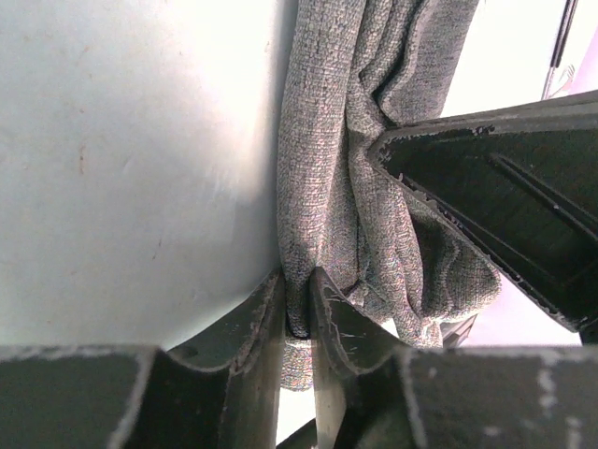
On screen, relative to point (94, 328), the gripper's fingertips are higher.
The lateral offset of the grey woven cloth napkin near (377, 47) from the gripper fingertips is 2.6 centimeters right.
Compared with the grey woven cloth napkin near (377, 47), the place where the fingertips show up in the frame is lower.
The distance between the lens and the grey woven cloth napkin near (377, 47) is 12.1 centimeters.
